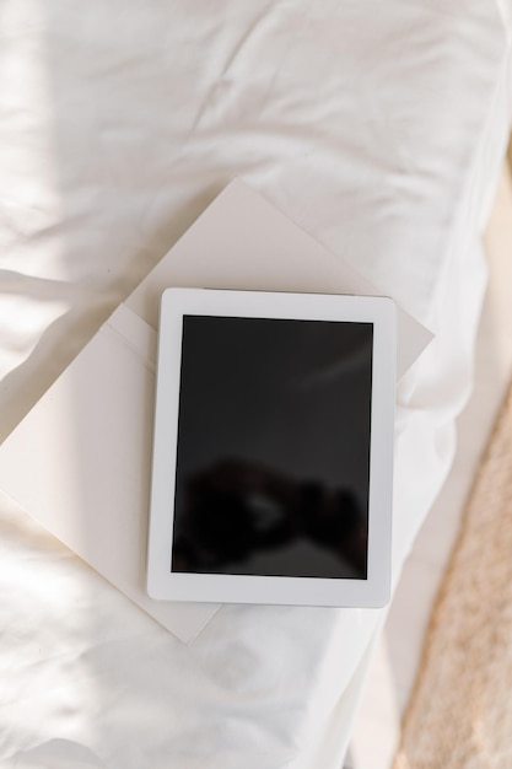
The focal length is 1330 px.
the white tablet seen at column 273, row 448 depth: 104 cm
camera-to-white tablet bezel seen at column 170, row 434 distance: 105 cm
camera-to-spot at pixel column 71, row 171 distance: 111 cm
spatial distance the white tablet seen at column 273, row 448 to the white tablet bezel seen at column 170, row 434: 8 cm
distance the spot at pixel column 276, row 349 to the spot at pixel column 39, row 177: 25 cm
